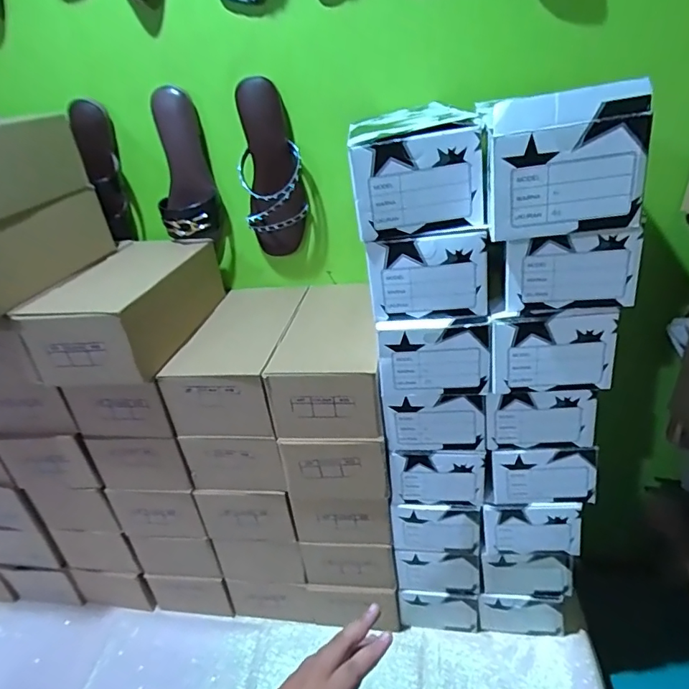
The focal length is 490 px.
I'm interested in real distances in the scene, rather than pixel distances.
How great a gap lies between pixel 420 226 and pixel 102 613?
89.9 cm

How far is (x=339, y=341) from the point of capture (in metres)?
0.67

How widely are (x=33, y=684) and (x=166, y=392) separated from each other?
583 millimetres

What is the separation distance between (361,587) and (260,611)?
19.9 cm

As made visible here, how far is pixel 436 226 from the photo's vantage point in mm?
478

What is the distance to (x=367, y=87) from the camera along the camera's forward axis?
0.67 m

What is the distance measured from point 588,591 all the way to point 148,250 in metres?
1.03

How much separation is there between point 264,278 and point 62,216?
326 mm

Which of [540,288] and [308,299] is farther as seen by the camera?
[308,299]

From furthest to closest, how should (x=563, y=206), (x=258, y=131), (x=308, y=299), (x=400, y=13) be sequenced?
1. (x=308, y=299)
2. (x=258, y=131)
3. (x=400, y=13)
4. (x=563, y=206)

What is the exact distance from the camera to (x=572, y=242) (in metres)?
0.46

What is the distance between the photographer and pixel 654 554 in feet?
2.92

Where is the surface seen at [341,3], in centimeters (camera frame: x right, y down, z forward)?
(-0.3, -43.6, 62.2)

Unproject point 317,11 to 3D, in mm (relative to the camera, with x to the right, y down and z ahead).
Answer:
(-35, -432, 631)

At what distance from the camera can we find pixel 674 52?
23.51 inches

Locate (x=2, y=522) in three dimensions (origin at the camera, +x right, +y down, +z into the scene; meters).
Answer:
(-0.593, 0.308, 0.843)

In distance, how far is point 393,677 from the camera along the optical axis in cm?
72.7

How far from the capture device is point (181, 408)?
2.075 feet

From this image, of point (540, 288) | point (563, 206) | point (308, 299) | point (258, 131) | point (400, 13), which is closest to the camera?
point (563, 206)

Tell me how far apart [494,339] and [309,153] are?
1.336 feet

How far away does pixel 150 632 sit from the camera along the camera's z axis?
0.84m

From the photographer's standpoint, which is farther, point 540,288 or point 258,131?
point 258,131

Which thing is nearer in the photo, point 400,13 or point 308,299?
point 400,13
